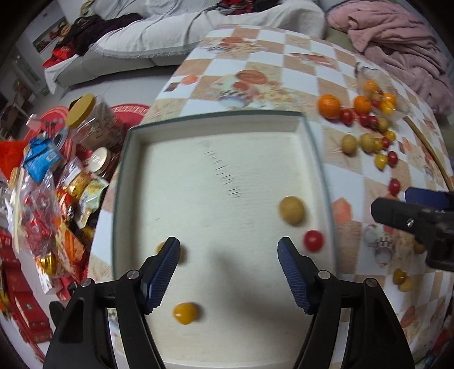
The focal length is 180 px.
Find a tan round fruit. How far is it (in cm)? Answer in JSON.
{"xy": [292, 211], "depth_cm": 15.1}
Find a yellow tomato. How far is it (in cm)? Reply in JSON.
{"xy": [186, 313], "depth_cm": 13.1}
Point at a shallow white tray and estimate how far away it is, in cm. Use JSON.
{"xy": [215, 125], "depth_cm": 19.3}
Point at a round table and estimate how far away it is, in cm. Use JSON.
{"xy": [283, 71], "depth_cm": 24.7}
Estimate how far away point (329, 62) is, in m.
0.260
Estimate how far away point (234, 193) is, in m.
0.182
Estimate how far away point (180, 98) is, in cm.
23.4
